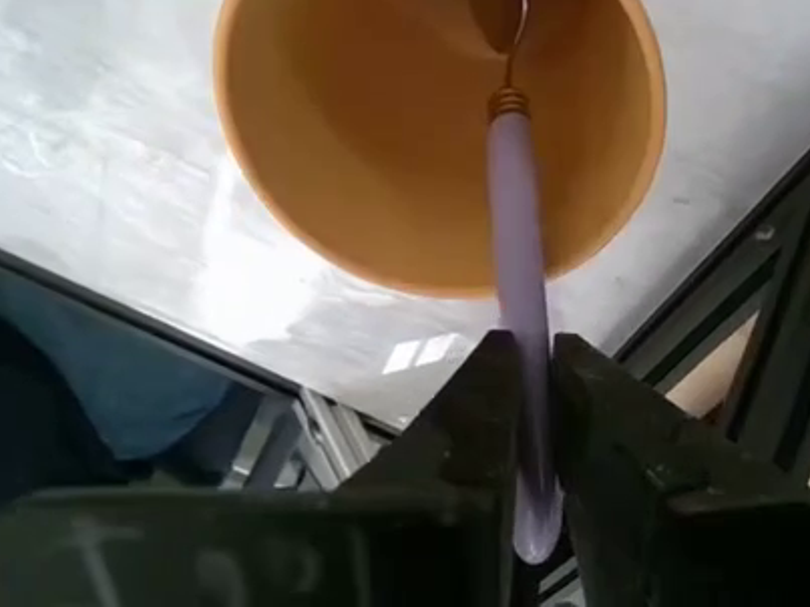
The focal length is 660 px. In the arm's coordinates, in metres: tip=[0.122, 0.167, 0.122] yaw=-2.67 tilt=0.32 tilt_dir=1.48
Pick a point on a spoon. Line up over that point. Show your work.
Spoon: pixel (513, 266)
Going straight down, the gripper lands at: (539, 361)
Offset right in the picture ≈ -0.005 m
Offset up in the picture ≈ 0.016 m
Picture right, in the arm's axes = (cos(yaw), sin(yaw)) = (cos(-2.67), sin(-2.67)) = (-0.891, -0.454)
Picture up, in the arm's axes = (-sin(yaw), cos(yaw)) = (0.454, -0.891)
Move = offset right · picture right + offset up · picture up = -0.005 · (-0.891, -0.454) + 0.016 · (0.454, -0.891) = (0.012, -0.012) m
Target = tip + move = (0.122, 0.167) + (0.012, -0.012) = (0.134, 0.155) m
Distance to move = √(0.012² + (-0.012)²) = 0.017 m
Lined up to begin with (within 0.02 m)? 0.017 < 0.02, so yes
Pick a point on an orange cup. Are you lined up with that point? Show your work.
Orange cup: pixel (336, 105)
Going straight down, the gripper lands at: (539, 361)
Offset right in the picture ≈ -0.052 m
Offset up in the picture ≈ 0.020 m
Picture right, in the arm's axes = (cos(yaw), sin(yaw)) = (cos(-2.67), sin(-2.67)) = (-0.891, -0.454)
Picture up, in the arm's axes = (-sin(yaw), cos(yaw)) = (0.454, -0.891)
Move = offset right · picture right + offset up · picture up = -0.052 · (-0.891, -0.454) + 0.020 · (0.454, -0.891) = (0.055, 0.006) m
Target = tip + move = (0.122, 0.167) + (0.055, 0.006) = (0.177, 0.173) m
Distance to move = √(0.055² + 0.006²) = 0.055 m
Lined up (within 0.02 m)? 0.055 ≥ 0.02, so no
